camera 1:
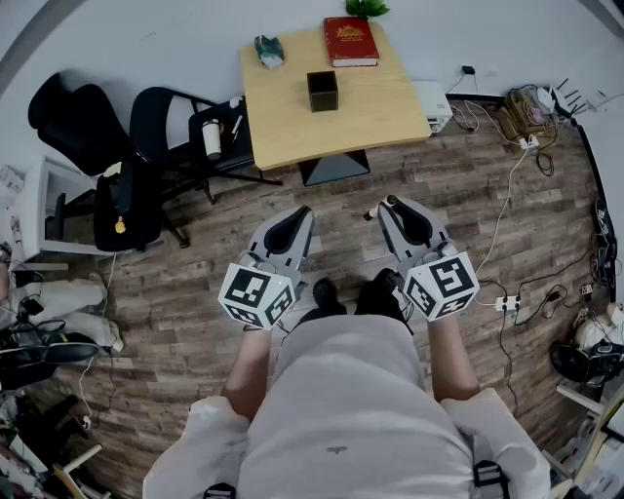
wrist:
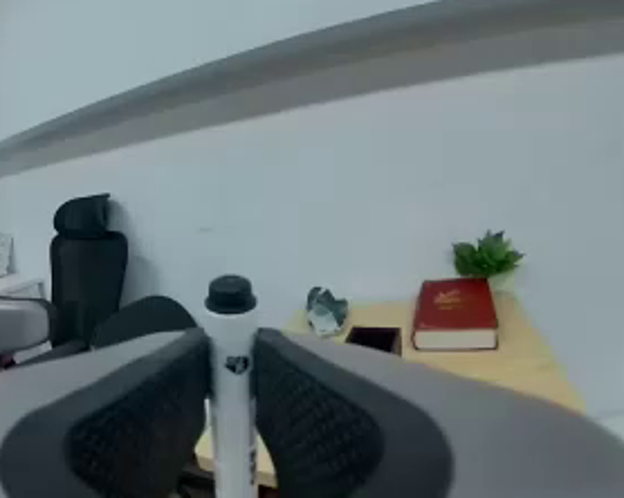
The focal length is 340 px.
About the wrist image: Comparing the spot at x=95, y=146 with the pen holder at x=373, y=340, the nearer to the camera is the pen holder at x=373, y=340.
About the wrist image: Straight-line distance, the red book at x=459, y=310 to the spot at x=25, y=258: two thousand thirty-nine millimetres.
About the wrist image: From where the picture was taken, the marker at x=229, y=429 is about one hundred nineteen millimetres away.
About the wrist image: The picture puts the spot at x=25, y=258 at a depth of one thousand five hundred eleven millimetres.
